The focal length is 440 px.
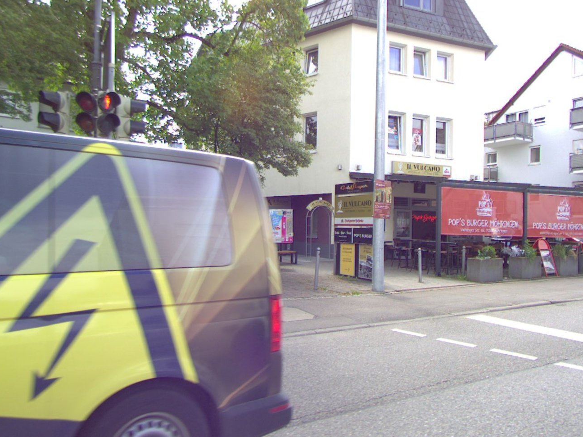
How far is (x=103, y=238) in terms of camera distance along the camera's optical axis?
2.07 m

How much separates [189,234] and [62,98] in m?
4.89

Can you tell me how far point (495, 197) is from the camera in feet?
46.8

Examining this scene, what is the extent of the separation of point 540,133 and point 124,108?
108ft

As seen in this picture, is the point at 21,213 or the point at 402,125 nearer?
the point at 21,213

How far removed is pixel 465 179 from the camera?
1672 cm

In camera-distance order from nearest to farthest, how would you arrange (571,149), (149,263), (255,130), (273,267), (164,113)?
(149,263)
(273,267)
(164,113)
(255,130)
(571,149)

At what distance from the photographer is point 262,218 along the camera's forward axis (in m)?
2.63

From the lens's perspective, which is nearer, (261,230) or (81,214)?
(81,214)

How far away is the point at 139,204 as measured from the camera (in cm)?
220

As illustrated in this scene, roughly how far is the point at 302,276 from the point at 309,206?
450 mm

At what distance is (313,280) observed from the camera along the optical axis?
2.72m

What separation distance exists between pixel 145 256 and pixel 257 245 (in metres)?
0.66

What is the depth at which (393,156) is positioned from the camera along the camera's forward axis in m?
18.8

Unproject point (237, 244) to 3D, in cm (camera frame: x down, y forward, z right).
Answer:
(14, 248, -31)

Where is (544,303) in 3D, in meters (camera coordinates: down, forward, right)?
(1.62, 9.15, 5.02)

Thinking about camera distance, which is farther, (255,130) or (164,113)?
(255,130)

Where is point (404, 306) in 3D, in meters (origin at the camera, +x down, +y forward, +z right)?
(1.52, 8.14, 2.03)

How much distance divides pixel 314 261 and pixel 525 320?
6.02 m

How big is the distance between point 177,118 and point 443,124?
1265cm

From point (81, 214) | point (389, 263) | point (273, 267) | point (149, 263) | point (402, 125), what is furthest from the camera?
point (402, 125)

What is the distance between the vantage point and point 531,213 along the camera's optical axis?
1498 cm

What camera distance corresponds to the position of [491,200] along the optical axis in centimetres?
1420
